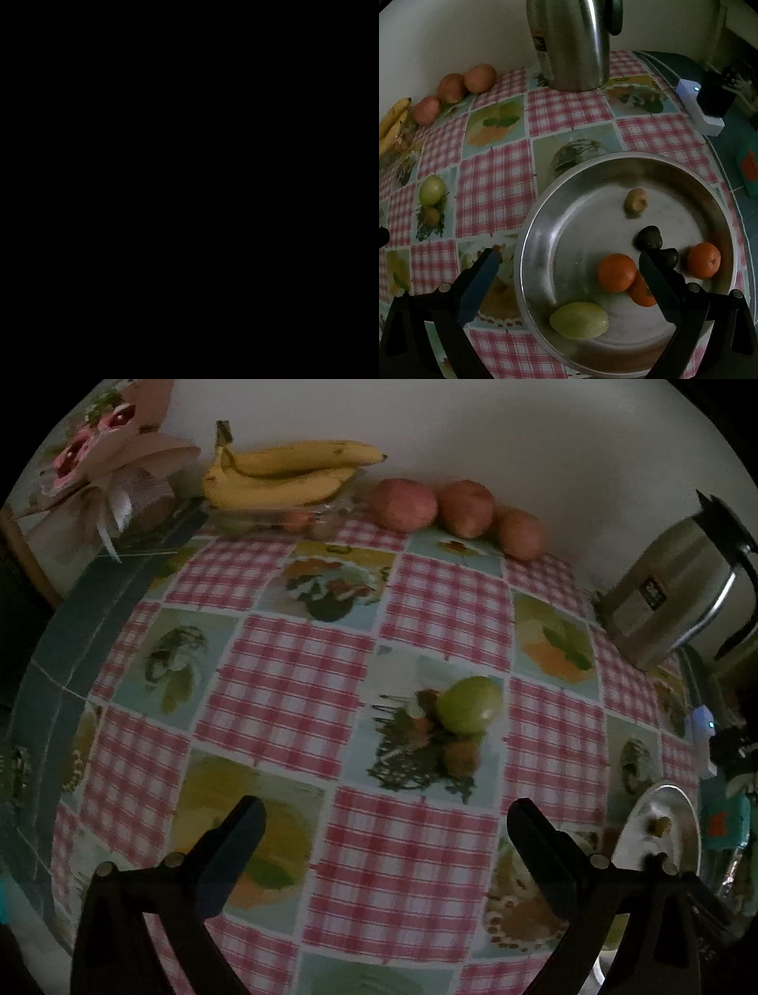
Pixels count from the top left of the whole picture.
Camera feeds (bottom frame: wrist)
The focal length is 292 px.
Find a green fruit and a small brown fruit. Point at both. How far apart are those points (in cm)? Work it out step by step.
Green fruit: at (469, 704), depth ≈ 19.4 cm
Small brown fruit: at (461, 759), depth ≈ 19.2 cm
Difference across the image ≈ 3.8 cm
Depth difference = 19.4 − 19.2 = 0.2 cm
Distance = √(difference across the image² + depth difference²) = √(3.8² + 0.2²) = 3.8 cm
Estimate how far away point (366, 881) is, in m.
0.17
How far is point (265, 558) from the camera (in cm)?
26.8
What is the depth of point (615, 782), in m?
0.22
